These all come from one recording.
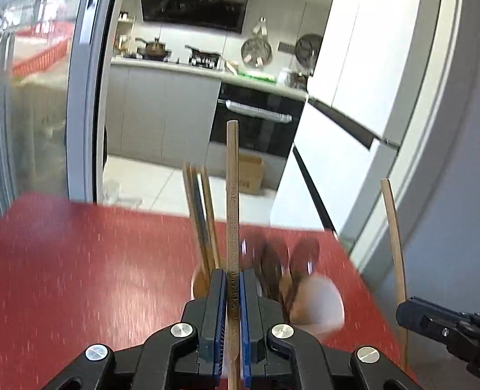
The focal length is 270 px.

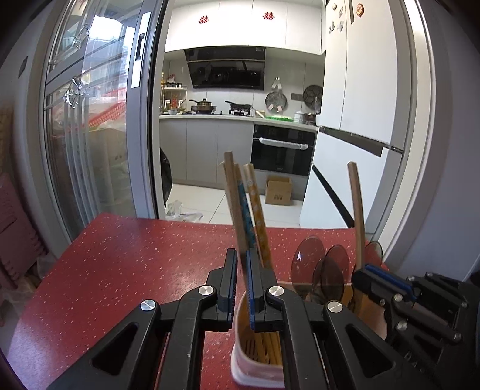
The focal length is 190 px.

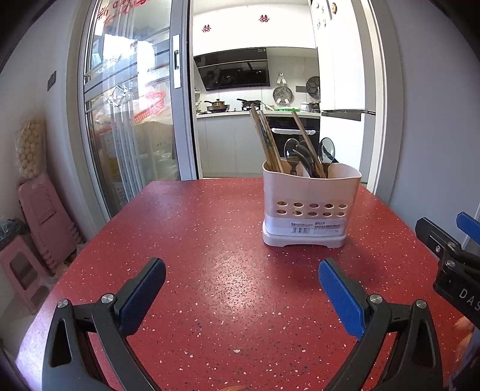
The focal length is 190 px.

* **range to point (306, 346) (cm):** 15.2
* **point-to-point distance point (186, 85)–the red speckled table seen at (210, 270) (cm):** 57.3
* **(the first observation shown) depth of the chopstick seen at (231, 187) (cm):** 14.0
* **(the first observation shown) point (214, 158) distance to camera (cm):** 202.4
